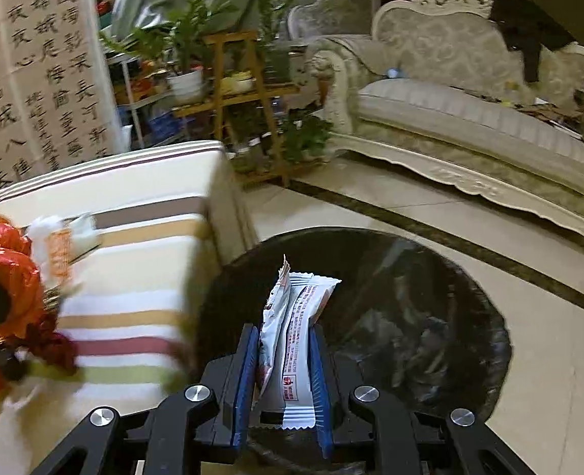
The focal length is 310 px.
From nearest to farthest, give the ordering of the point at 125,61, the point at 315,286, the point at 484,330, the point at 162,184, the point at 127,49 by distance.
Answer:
the point at 315,286, the point at 484,330, the point at 162,184, the point at 127,49, the point at 125,61

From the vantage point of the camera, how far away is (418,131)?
132.6 cm

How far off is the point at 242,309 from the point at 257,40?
3.932 feet

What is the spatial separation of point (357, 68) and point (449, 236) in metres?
0.914

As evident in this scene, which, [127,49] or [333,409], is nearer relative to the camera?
[333,409]

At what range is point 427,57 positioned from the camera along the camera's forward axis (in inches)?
62.24

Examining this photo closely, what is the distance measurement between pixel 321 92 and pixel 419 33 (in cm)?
118.4

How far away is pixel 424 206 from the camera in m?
1.365

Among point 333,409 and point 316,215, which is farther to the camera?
point 316,215

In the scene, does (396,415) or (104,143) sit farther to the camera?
(104,143)

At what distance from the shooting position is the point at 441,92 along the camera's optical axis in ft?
4.189

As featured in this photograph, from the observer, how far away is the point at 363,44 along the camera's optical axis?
4.830 ft

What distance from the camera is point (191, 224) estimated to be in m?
0.256

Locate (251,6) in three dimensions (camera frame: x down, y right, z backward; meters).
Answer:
(-1.269, -0.209, -1.369)

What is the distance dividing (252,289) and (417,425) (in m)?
0.276

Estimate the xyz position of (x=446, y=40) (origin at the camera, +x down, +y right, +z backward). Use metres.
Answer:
(-1.217, 0.944, -1.470)

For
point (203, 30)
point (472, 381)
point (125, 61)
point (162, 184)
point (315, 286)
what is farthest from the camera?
point (203, 30)

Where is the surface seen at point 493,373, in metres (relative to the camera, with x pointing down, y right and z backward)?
(0.105, 0.162, -0.194)

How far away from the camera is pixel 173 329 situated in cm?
17.4

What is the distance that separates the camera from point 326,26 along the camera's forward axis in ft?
8.808

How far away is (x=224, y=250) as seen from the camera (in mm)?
352

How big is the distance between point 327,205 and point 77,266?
4.051ft

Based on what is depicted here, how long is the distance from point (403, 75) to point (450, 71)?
1.019 ft
